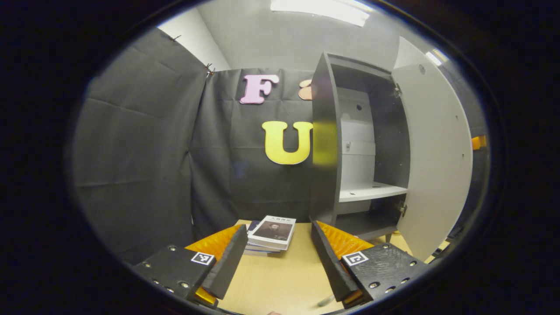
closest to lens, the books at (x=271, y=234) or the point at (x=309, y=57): books at (x=271, y=234)
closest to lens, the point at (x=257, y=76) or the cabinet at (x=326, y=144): cabinet at (x=326, y=144)
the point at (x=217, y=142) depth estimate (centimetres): 89
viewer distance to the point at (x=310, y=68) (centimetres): 219
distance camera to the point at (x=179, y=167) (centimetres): 73
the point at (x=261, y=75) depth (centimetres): 101
